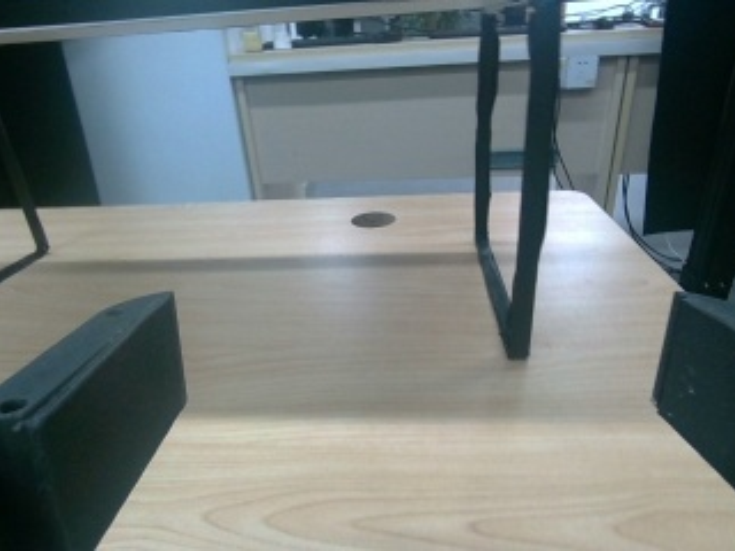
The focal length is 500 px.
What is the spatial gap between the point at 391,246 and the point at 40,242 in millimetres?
384

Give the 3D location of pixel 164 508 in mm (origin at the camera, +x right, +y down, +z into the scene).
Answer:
(-94, 108, 231)

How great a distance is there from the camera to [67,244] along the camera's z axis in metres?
0.566

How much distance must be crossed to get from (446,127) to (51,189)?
1.246 meters

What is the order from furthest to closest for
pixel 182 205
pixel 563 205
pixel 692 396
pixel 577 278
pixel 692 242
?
pixel 692 242 > pixel 182 205 > pixel 563 205 > pixel 577 278 > pixel 692 396

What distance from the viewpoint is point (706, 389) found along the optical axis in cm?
8.0

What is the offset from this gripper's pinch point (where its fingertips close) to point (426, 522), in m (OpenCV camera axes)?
(0.015, 0.099, 0.104)

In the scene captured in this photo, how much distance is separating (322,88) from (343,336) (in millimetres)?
1400

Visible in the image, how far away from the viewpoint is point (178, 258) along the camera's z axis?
510mm

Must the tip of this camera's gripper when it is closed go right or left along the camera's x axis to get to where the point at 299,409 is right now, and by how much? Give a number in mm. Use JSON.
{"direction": "left", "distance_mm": 49}

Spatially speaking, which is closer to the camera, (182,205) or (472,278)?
(472,278)

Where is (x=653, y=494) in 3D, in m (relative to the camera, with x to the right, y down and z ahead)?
(0.129, 0.099, 0.221)

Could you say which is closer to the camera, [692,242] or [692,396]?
[692,396]

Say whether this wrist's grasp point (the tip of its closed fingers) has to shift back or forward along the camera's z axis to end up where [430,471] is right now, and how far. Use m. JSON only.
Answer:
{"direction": "forward", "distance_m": 0.129}

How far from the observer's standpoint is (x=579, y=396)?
11.20 inches

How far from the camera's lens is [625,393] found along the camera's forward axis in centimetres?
28.5

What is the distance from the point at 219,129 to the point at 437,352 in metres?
1.531

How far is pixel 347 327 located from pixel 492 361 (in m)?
0.109

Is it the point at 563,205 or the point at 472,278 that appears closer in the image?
the point at 472,278

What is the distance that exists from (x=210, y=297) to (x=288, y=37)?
148.6 centimetres

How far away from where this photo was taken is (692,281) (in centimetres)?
141.4

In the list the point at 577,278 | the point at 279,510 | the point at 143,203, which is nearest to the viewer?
the point at 279,510

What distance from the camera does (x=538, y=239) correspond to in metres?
0.296

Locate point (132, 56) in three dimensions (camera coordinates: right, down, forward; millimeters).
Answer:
(-746, -696, 1580)

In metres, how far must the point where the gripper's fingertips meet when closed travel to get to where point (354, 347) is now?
0.236

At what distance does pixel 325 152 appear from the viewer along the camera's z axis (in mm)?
1683

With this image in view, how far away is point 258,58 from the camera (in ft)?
5.178
